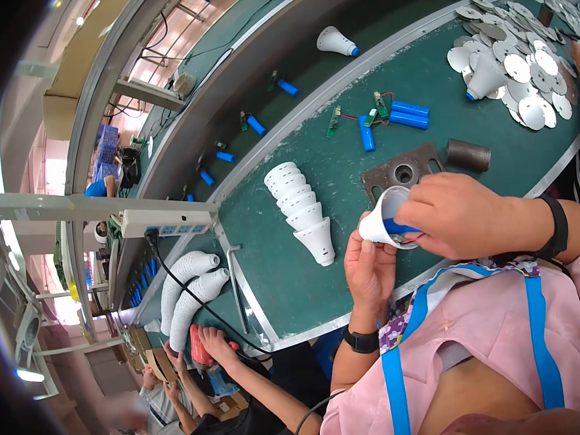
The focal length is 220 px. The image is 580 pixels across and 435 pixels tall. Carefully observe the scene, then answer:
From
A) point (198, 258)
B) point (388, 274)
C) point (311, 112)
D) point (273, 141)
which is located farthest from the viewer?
point (198, 258)

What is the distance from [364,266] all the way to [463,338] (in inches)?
5.87

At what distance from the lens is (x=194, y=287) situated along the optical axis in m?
0.527

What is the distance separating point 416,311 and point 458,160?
0.231 metres

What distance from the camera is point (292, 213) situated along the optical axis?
36.3cm

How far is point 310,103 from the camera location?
418 mm

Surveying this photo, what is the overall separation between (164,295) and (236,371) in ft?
1.225

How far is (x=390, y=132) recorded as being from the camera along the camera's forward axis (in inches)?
13.15

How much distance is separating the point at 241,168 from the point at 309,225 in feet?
0.841

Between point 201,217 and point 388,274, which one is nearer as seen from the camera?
point 388,274

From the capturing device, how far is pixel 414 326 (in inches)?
6.86

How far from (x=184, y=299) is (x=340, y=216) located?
503mm

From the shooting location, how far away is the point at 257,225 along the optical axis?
0.484 meters

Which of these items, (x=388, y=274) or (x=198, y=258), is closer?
(x=388, y=274)

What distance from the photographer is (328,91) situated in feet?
1.308

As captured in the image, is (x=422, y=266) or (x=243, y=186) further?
(x=243, y=186)

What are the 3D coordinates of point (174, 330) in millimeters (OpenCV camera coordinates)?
(-423, 391, 638)

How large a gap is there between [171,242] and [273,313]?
49.8 centimetres

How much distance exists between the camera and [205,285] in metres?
0.507

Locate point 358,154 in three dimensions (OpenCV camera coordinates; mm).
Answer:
(117, -110, 366)

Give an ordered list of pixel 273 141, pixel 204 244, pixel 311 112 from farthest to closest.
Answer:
pixel 204 244, pixel 273 141, pixel 311 112

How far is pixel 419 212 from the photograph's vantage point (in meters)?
0.161

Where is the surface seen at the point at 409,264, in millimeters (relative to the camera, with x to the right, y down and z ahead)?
(190, 78, 317)
